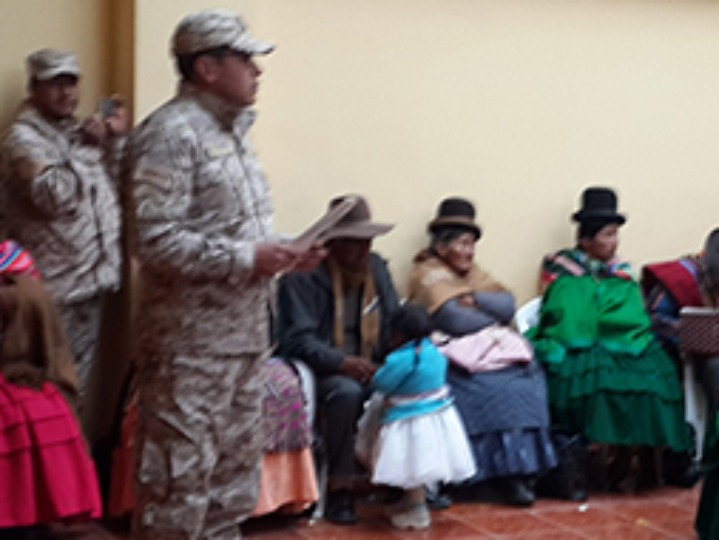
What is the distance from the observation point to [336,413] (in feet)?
20.6

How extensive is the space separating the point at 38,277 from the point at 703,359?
9.80 feet

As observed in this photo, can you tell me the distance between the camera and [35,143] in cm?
602

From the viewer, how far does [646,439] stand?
6695 mm

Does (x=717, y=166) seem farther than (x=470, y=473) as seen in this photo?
Yes

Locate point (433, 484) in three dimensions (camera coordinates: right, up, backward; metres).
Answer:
(0.31, -0.90, -6.37)

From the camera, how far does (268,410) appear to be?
6026mm

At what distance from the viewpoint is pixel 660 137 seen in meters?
7.71

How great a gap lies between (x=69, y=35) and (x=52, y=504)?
1.99 m

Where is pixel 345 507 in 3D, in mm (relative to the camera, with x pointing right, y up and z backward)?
(-59, -984, -6328)

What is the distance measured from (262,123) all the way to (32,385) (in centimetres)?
172

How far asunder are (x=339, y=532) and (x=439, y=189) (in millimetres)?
1836

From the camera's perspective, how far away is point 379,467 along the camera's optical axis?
6.07 meters

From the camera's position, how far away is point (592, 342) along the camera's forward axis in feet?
22.5

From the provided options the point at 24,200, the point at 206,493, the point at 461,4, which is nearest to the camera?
the point at 206,493

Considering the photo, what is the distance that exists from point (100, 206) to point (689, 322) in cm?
263

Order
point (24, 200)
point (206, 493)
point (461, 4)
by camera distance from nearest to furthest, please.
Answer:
point (206, 493) → point (24, 200) → point (461, 4)

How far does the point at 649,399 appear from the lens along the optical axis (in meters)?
6.73

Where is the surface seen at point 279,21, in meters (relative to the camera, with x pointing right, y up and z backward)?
(-0.34, 1.09, -6.84)

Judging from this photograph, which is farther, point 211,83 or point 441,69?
point 441,69

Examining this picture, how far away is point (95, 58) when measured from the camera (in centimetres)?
649

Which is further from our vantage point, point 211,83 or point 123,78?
point 123,78

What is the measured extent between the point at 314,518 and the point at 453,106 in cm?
210
